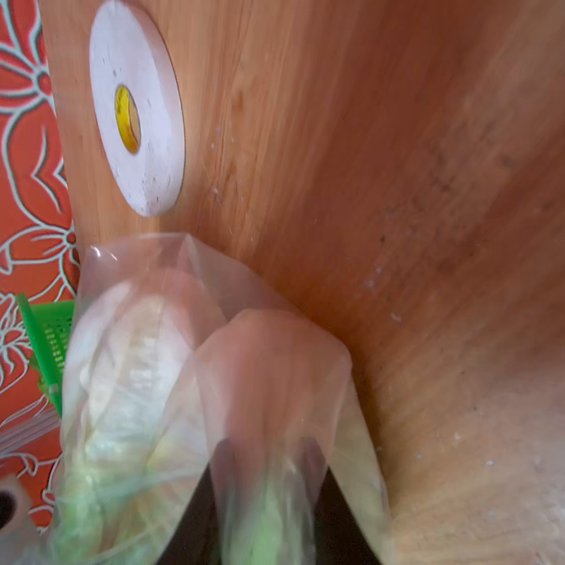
Measured left/right from the fingertips, the white tape roll sits 8.5cm to the left.
In this image, the green basket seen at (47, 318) sits on the gripper's left.
In the wrist view, the vertical jog that puts the tool tip in line with the white tape roll is 11.4cm up.
The along-axis distance from the fingertips to the white tape roll works out to 16.1cm.
